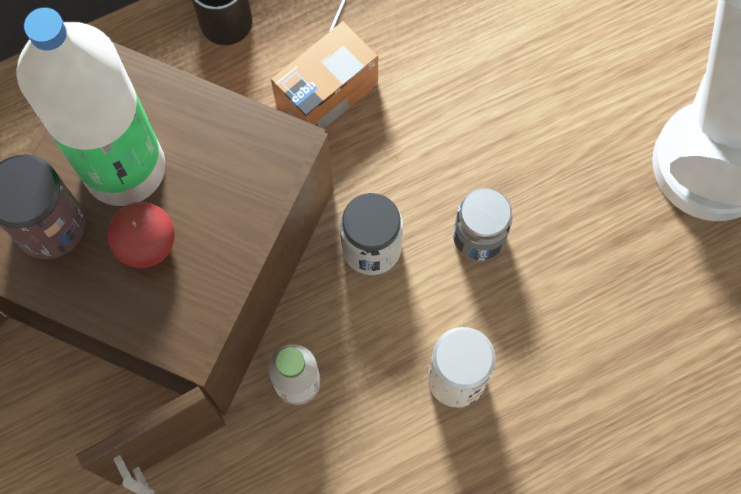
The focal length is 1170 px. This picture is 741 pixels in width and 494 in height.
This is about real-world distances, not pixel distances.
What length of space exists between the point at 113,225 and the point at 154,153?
0.274ft

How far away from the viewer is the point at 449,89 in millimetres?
1447

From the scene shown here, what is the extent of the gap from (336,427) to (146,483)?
0.713ft

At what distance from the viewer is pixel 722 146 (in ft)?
4.158

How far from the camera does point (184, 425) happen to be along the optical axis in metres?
1.215

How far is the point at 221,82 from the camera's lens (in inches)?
57.15

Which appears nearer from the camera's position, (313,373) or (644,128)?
(313,373)

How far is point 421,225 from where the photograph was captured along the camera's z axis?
139.5 cm

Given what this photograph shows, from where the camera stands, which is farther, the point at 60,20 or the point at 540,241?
the point at 540,241

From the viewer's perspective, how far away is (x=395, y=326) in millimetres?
1358

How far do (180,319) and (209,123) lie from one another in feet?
0.708

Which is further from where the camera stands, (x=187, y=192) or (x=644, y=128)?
(x=644, y=128)

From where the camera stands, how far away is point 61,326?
135.1cm

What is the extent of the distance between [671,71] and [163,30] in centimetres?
63.6

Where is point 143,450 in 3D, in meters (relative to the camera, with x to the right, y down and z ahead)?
(-0.235, 0.210, 1.215)

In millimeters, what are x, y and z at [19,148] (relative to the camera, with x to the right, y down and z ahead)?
(-426, -120, 1427)

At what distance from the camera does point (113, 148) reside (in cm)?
108.4
